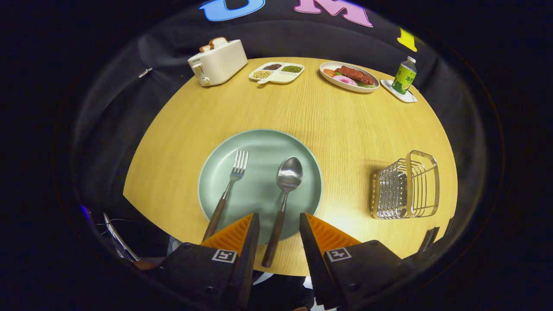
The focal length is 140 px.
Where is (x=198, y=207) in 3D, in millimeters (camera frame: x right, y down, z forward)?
(-153, 100, 222)

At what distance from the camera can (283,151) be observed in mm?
245

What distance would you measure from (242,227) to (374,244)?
113mm

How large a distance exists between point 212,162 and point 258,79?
1.042 ft

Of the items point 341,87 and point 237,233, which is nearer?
point 237,233

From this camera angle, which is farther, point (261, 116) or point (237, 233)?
point (261, 116)

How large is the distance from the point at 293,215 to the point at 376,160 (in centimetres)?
19.0

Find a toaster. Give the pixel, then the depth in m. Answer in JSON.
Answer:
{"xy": [218, 62], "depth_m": 0.307}

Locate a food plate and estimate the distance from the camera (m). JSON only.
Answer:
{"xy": [349, 76], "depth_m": 0.327}

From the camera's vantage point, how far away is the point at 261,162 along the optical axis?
0.244 metres

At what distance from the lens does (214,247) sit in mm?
76

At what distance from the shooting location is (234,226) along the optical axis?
0.372ft

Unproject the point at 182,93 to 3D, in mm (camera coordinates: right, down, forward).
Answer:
(-411, -330, 428)

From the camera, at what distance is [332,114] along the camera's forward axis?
0.285m

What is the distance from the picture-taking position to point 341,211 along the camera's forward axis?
7.76 inches

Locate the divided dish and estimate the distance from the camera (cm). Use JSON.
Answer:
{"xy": [276, 72], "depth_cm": 36.9}

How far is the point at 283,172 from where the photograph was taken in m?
0.228

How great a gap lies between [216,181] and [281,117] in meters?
0.199

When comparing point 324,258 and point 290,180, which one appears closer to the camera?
point 324,258

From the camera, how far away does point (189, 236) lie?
19.7cm
